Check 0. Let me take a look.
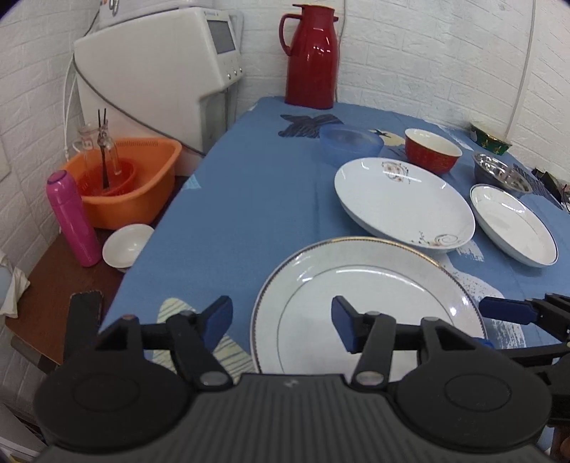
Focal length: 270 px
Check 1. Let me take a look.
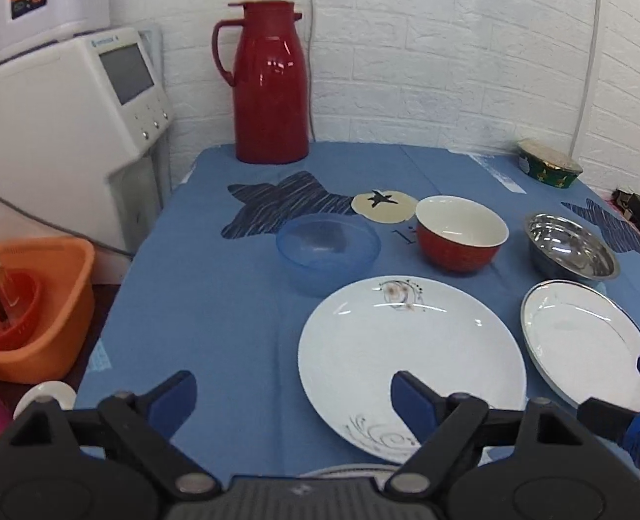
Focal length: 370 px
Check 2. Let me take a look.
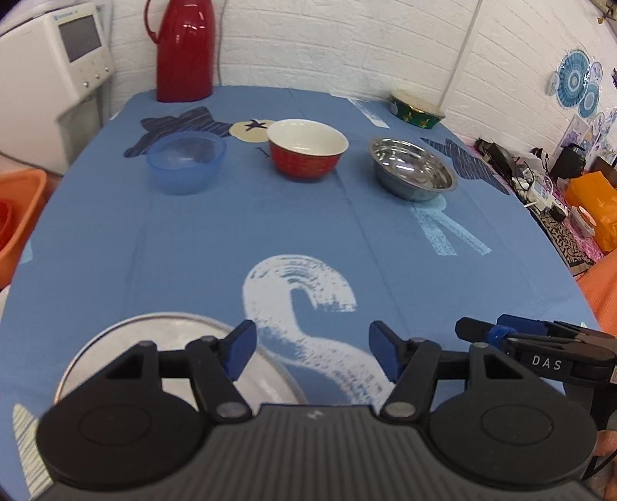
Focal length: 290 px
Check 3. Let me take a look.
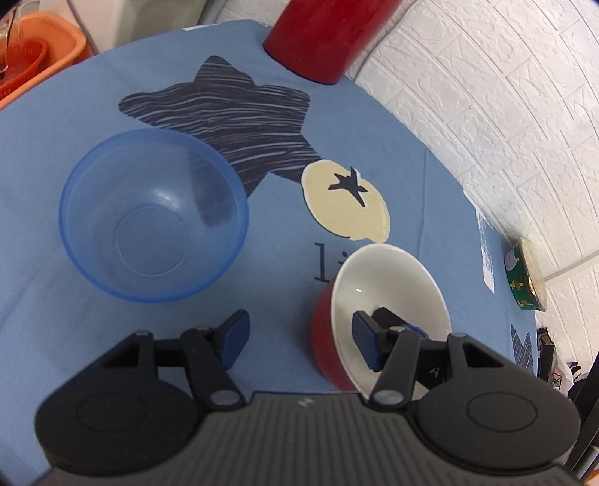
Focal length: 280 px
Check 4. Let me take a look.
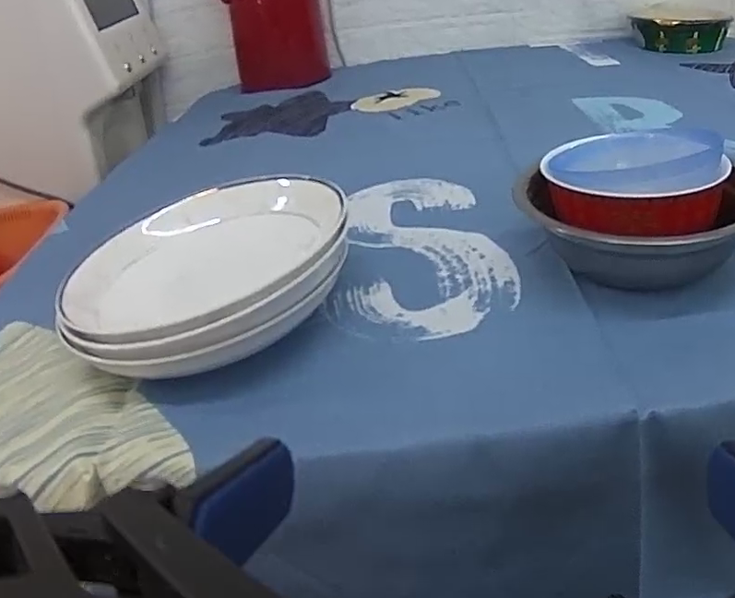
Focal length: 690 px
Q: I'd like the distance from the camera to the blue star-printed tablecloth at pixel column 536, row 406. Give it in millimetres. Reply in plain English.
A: Somewhere near 282 mm.
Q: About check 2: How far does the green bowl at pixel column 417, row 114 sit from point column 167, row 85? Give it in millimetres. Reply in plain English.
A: I get 589 mm.
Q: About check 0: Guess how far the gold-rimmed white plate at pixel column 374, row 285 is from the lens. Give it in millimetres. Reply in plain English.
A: Roughly 201 mm from the viewpoint.
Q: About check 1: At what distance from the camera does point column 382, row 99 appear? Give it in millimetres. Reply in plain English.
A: I'd say 690 mm.
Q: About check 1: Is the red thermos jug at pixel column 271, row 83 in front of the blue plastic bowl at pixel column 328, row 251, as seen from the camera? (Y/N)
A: N.
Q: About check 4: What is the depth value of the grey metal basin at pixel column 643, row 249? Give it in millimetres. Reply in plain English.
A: Somewhere near 315 mm.
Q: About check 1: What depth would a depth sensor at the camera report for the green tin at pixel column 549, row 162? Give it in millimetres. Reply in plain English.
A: Roughly 627 mm from the viewpoint.
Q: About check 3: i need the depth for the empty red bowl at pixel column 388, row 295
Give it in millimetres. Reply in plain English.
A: 196 mm, roughly.
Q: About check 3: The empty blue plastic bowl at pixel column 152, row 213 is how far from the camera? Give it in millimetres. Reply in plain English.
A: Close to 159 mm.
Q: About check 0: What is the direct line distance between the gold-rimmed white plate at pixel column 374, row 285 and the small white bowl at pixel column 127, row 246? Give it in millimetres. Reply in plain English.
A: About 449 mm, straight-line.
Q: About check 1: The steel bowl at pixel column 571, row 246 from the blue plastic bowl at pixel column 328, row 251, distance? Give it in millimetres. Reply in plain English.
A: Estimated: 331 mm.
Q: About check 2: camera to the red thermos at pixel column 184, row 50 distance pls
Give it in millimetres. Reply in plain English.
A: Somewhere near 428 mm.
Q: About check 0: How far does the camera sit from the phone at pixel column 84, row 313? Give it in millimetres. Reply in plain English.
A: The phone at pixel column 84, row 313 sits about 330 mm away.
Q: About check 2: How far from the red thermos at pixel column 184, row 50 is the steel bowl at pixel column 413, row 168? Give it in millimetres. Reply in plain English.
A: Around 510 mm.
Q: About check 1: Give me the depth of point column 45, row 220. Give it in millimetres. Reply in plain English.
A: It's about 516 mm away.
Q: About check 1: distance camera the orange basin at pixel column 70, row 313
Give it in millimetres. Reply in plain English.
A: That's 416 mm.
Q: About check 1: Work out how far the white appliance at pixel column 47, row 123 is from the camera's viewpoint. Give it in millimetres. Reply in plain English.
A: Somewhere near 415 mm.
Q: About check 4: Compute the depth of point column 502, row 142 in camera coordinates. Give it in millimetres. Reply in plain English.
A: Somewhere near 587 mm.
